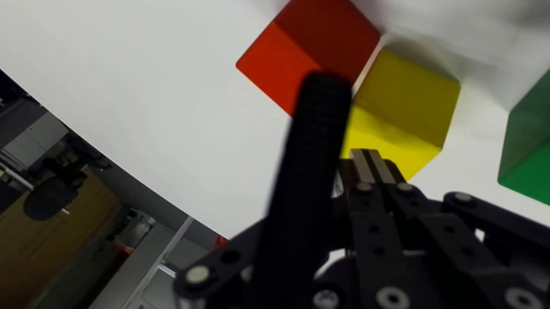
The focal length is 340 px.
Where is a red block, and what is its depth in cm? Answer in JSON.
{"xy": [318, 40], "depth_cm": 16.7}
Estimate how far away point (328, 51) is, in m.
0.169
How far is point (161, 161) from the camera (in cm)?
59.0
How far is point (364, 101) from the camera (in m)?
0.174
